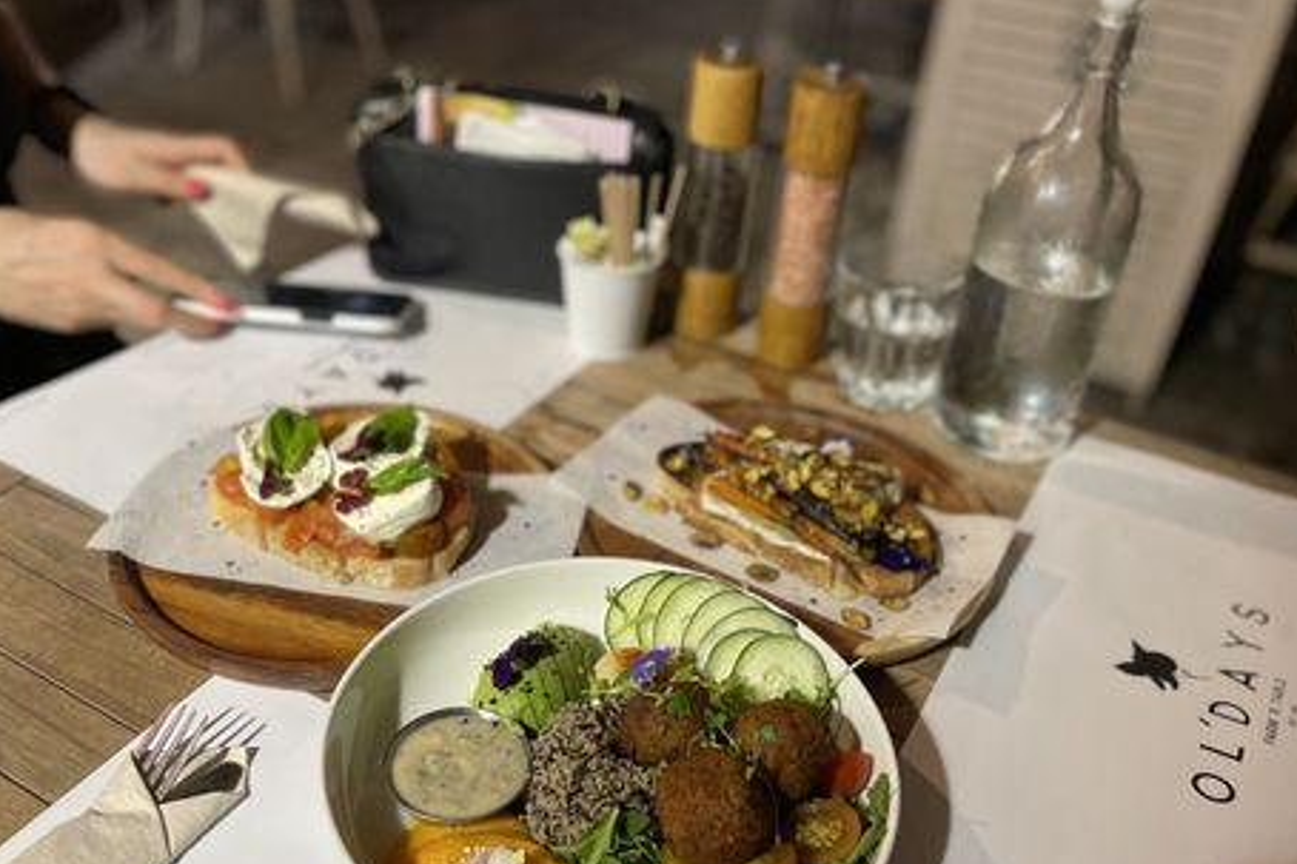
Given the salad bowl with falafel seen at x=611, y=788 and the glass water bottle seen at x=1047, y=263, the farther one from the lens is the glass water bottle.
At full length, the wooden pepper grinder seen at x=808, y=212 measures close to 18.2 centimeters.
The black handbag seen at x=488, y=203 lies at a distance from the glass water bottle seen at x=1047, y=263 of about 34.8 centimeters.
The maximum extent of the black handbag seen at x=488, y=203 is roughly 20.3 centimeters.
The distance separating the salad bowl with falafel seen at x=611, y=788 and the wooden pepper grinder seen at x=808, y=212 is roughly 42.2 centimeters.
The depth at the black handbag seen at x=488, y=203 is 101.5 centimeters.
